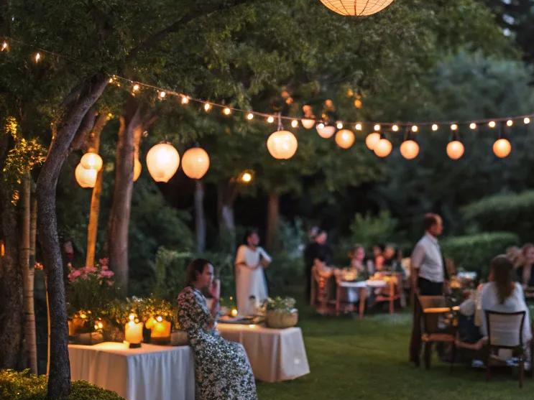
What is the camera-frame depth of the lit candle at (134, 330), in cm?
938.3
